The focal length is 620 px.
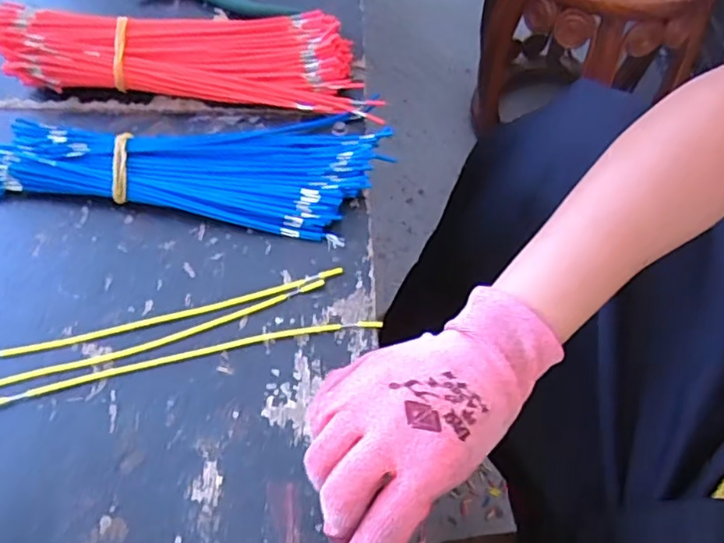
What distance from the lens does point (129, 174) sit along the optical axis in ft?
1.367

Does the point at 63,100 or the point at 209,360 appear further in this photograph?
the point at 63,100

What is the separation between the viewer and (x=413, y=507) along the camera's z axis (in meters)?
0.252

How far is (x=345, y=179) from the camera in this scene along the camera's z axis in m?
0.420

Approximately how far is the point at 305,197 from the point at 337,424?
18.6cm

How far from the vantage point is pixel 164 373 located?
0.368 m

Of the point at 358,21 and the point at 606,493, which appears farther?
the point at 358,21

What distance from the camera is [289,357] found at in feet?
1.213

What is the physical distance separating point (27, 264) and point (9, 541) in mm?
167

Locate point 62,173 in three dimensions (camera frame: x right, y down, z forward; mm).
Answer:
(-193, -63, 416)

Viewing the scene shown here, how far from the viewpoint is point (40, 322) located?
0.386 m

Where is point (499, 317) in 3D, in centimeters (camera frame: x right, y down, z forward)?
(7.0, 2.3, 30.9)

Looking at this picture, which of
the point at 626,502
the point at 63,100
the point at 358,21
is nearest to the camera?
the point at 626,502

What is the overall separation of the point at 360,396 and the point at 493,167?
0.318 meters

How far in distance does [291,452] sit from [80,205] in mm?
224

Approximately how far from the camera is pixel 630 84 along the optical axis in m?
1.103

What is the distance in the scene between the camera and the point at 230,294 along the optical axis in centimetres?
39.3

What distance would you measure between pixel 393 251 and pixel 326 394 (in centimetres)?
78.1

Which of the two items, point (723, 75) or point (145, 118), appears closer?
point (723, 75)

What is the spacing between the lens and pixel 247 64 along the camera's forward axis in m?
0.464

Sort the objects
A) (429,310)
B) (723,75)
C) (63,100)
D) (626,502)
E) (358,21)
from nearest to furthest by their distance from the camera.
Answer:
1. (723,75)
2. (626,502)
3. (63,100)
4. (358,21)
5. (429,310)

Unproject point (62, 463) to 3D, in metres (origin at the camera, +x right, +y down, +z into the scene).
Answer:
(-0.162, 0.104, 0.342)

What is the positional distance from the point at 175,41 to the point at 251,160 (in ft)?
0.368
